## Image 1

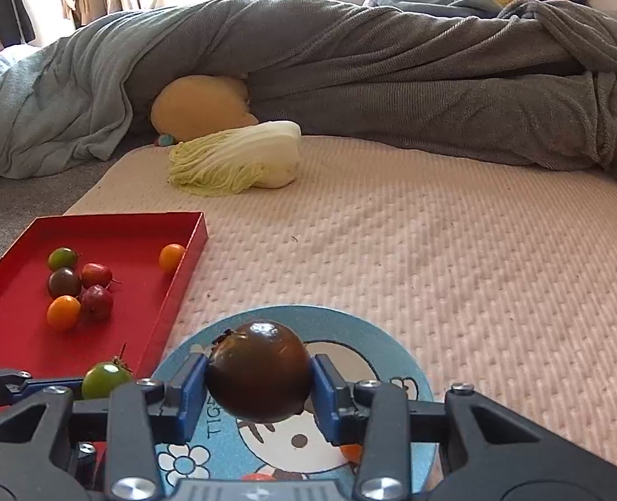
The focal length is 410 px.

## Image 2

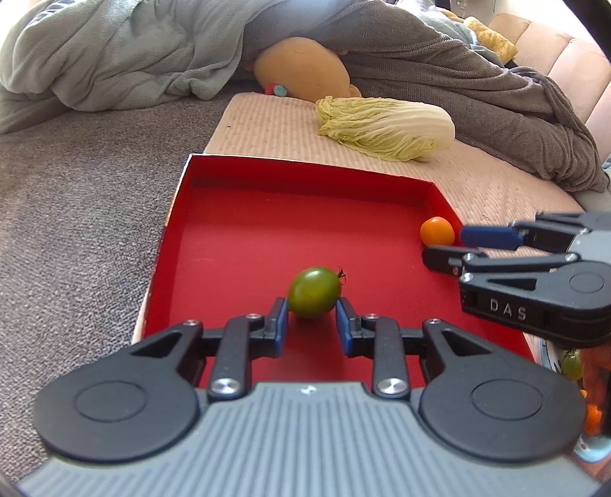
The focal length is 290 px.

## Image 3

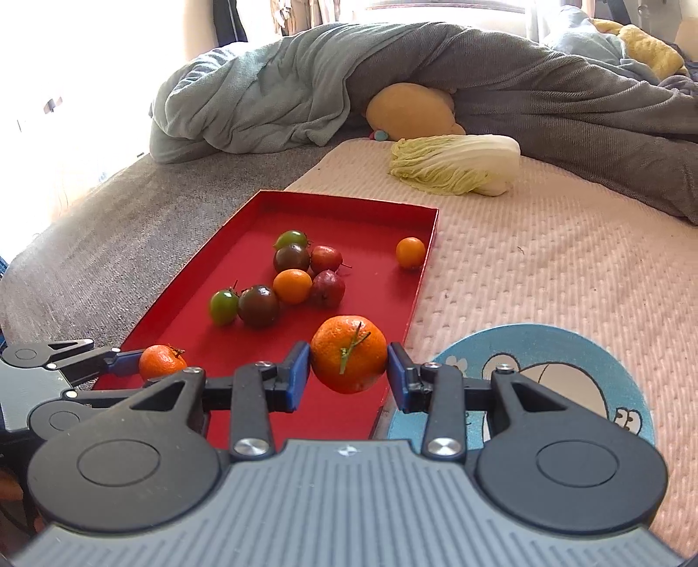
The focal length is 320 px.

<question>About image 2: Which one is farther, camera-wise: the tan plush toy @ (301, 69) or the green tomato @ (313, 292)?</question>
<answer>the tan plush toy</answer>
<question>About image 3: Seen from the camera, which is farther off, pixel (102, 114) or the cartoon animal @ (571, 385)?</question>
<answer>pixel (102, 114)</answer>
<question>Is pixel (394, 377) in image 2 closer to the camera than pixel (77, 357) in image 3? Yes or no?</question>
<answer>yes</answer>
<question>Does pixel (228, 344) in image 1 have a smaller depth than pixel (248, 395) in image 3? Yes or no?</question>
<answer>no</answer>
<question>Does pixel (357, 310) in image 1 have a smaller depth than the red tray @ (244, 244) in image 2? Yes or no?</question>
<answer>no</answer>
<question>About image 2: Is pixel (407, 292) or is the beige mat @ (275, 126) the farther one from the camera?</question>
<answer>the beige mat @ (275, 126)</answer>
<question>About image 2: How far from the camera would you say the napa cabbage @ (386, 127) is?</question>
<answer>approximately 0.343 metres</answer>
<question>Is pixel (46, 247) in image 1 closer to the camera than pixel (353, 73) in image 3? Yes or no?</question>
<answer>yes</answer>
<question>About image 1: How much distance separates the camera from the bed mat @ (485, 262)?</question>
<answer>approximately 0.405 metres</answer>
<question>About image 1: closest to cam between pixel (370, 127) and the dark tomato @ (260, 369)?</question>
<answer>the dark tomato @ (260, 369)</answer>
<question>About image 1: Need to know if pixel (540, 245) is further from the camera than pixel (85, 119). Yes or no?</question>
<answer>no</answer>
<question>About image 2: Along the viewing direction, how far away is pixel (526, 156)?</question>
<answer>approximately 0.476 metres</answer>
